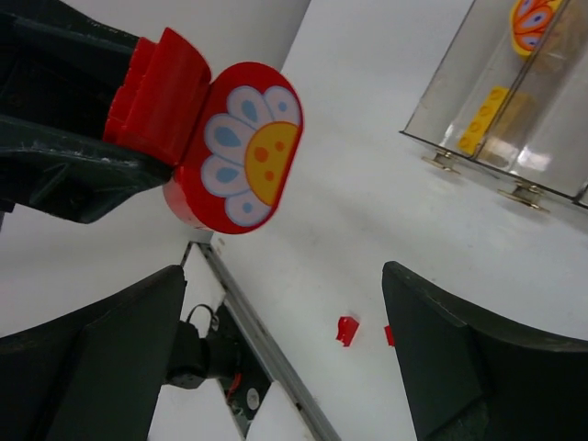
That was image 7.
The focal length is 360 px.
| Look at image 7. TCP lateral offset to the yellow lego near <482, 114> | Right by 178mm. |
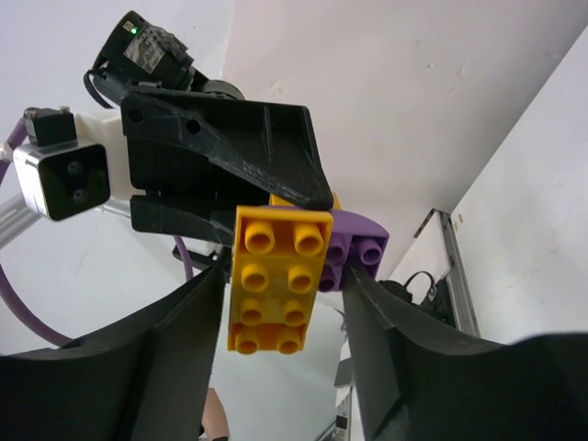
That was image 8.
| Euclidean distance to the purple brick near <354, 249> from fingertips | 30mm. |
